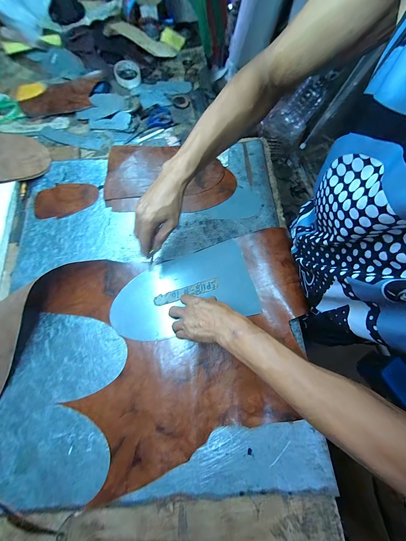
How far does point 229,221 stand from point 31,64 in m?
0.949

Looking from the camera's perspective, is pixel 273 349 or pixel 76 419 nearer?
pixel 273 349

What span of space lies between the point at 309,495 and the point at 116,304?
0.483 meters

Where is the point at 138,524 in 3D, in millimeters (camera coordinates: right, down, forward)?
(-104, 411, 331)

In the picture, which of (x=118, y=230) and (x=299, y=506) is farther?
(x=118, y=230)

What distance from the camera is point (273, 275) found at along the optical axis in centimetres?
43.4

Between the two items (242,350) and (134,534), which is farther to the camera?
(134,534)

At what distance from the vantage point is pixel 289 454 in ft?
1.155

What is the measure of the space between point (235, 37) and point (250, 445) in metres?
2.285

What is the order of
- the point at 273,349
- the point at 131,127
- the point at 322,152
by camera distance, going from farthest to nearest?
the point at 322,152 > the point at 131,127 > the point at 273,349

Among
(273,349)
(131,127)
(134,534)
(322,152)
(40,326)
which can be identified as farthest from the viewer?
(322,152)

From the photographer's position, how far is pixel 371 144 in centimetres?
19.7

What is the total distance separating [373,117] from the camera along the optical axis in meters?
1.386

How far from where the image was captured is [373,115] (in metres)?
1.398

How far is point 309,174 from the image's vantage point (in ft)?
5.179

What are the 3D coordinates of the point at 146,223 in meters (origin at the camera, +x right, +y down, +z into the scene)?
(-0.094, -0.078, 0.341)

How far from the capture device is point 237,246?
474mm

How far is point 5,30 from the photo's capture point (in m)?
0.686

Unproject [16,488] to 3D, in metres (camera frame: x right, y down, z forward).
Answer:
(-0.313, 0.366, 0.343)

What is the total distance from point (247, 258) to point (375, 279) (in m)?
0.253

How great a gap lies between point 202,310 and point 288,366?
15.0 cm

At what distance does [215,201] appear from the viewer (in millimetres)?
519

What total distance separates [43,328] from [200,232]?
40.1 cm
